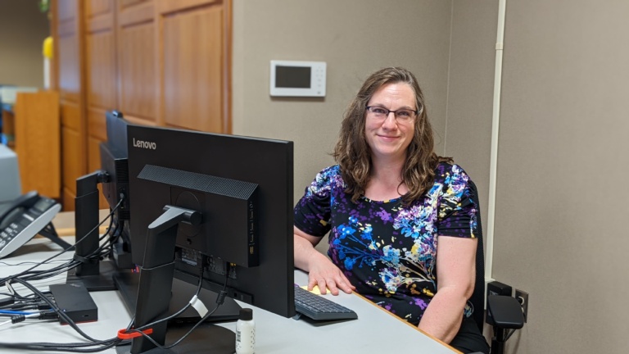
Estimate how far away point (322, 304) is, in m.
1.59
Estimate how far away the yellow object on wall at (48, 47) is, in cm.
612.5
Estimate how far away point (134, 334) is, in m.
1.29
